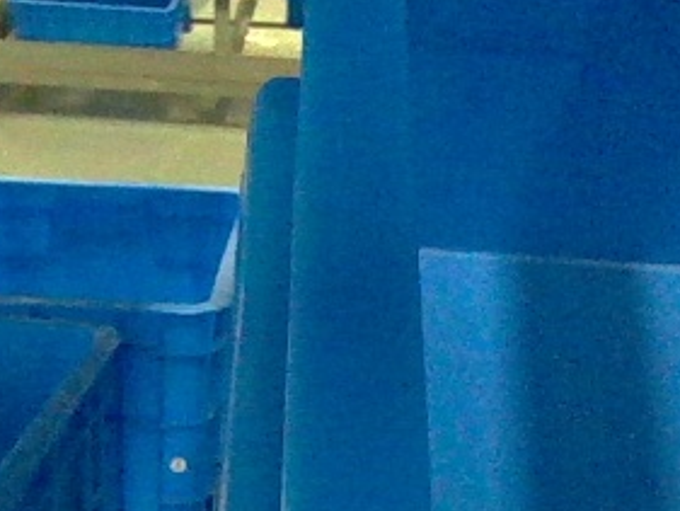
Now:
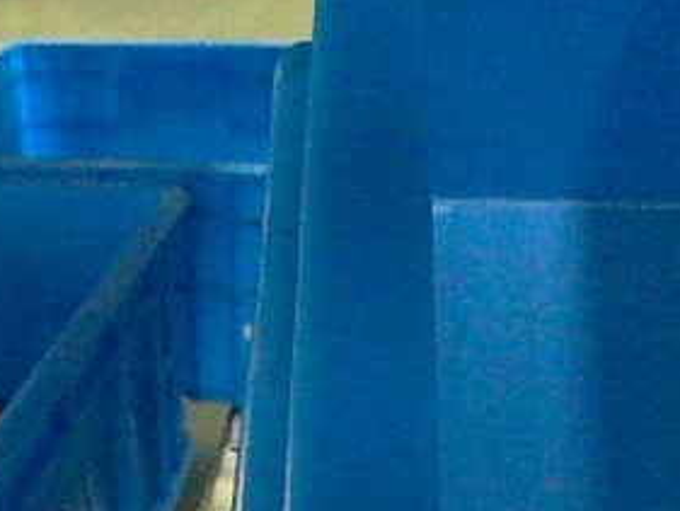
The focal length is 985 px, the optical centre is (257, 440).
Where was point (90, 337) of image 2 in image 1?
[27, 472]
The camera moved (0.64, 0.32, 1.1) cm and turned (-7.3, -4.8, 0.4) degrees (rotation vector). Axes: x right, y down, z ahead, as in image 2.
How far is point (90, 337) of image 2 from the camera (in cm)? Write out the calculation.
Match in image 1: (27, 472)
Lens distortion: small
Without the rotation = (27, 472) rotated by (7.3, 4.8, -0.4) degrees = (112, 348)
Parallax in x = 112 − 90 = 22 px
Pixels from centre = 112 − 257 = -145 px
Depth = (focal length × move right − pixels from centre × move ahead) / parallax = (985 × 0.64 − (-145) × 1.1) / 22 = (630.4 − (-159.5)) / 22 = 789.9 / 22 = 35.9 cm
